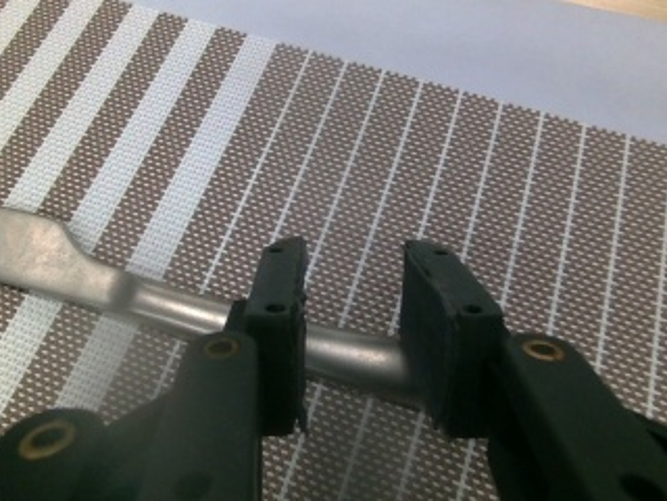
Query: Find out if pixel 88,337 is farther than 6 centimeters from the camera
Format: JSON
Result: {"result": true}
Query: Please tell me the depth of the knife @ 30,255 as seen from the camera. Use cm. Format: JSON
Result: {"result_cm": 11.6}
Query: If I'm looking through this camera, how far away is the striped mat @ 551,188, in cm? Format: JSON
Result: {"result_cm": 13.3}
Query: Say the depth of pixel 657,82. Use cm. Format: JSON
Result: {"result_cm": 14.6}
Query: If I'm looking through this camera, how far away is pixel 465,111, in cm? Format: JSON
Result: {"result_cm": 14.2}
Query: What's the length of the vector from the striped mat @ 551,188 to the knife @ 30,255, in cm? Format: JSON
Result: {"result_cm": 14.5}
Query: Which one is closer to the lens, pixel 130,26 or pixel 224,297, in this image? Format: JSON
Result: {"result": "pixel 224,297"}
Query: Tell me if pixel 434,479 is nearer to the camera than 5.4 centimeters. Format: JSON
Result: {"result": false}
